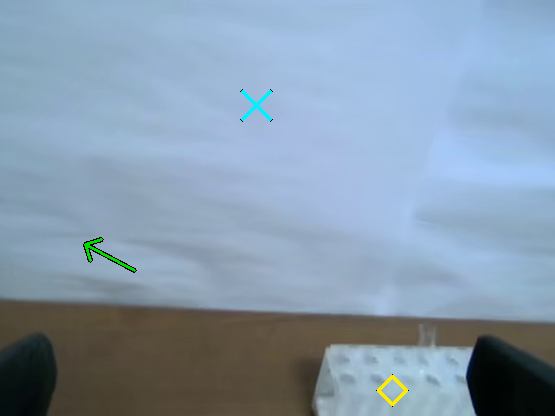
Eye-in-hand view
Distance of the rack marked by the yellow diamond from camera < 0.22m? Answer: no
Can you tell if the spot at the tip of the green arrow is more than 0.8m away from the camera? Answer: no
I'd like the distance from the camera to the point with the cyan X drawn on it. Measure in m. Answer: 0.447
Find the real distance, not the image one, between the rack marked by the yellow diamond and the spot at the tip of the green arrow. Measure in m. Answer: 0.390
